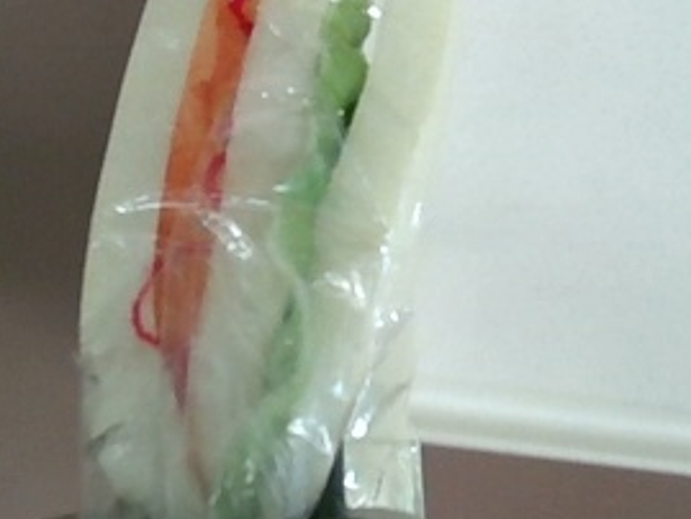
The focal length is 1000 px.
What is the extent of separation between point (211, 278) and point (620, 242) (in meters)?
0.23

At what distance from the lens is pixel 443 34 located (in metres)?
0.15

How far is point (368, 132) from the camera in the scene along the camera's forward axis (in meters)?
0.14

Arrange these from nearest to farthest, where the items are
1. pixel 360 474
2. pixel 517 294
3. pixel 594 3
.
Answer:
1. pixel 360 474
2. pixel 594 3
3. pixel 517 294

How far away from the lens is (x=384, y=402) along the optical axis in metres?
0.16

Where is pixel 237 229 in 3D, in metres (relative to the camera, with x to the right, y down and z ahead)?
(-0.014, -0.004, 0.129)

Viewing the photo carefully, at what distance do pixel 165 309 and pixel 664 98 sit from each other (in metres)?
0.22

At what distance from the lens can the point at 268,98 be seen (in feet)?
0.44

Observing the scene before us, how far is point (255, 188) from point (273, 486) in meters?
0.04

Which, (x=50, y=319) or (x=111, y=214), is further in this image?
(x=50, y=319)

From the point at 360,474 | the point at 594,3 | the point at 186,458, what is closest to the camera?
the point at 186,458

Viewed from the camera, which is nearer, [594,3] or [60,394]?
[594,3]

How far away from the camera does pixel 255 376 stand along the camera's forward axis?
0.12 meters

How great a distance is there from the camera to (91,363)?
0.13 m

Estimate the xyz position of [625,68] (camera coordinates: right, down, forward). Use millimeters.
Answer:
(87, -59, 301)

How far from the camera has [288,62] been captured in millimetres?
138

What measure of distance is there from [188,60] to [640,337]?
0.811ft

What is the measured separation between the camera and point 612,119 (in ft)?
1.01

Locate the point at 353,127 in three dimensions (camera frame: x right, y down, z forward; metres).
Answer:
(0.001, -0.019, 0.138)

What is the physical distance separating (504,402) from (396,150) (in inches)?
9.16

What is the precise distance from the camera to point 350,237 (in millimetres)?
132

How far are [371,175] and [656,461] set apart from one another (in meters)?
0.27
